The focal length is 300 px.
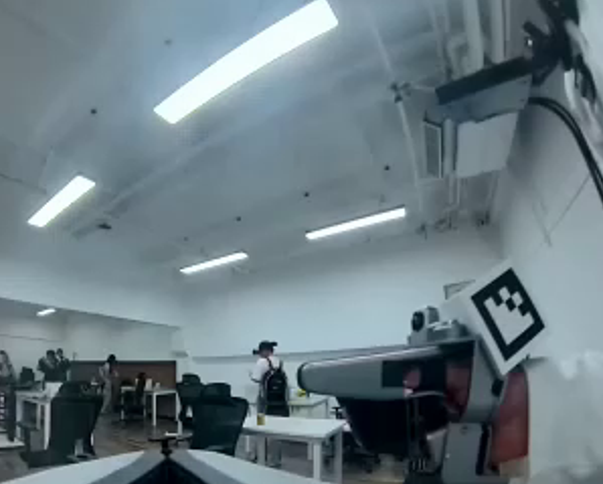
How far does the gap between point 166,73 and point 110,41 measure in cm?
55.3

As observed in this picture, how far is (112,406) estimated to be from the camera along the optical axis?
4560 mm

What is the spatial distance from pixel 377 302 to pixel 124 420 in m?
5.125

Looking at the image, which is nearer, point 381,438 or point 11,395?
point 381,438

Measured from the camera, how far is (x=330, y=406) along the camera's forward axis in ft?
14.413

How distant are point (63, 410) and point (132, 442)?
2.910 meters

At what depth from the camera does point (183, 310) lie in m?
5.678

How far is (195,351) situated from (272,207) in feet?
10.454

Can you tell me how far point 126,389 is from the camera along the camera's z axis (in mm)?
4712

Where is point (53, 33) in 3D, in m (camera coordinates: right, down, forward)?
(-1.711, -1.823, 1.718)

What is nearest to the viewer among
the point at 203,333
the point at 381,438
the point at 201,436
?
the point at 381,438

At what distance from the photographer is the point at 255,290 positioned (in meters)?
5.464

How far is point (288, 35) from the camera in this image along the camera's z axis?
1610mm

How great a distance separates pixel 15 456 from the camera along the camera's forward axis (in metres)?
1.837

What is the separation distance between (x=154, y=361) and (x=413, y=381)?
19.857 feet

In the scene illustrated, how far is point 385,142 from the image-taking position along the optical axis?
360.0 centimetres

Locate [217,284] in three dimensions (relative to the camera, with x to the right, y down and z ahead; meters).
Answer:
(-1.571, 0.801, 5.728)

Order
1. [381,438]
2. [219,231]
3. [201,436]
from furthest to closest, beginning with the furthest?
1. [219,231]
2. [201,436]
3. [381,438]

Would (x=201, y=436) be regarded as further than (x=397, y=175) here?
No

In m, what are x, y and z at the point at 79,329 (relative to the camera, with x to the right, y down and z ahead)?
(-4.761, 1.853, 5.265)

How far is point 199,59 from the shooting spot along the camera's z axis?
2381mm

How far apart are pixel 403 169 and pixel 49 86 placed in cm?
394.7

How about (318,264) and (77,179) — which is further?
(318,264)
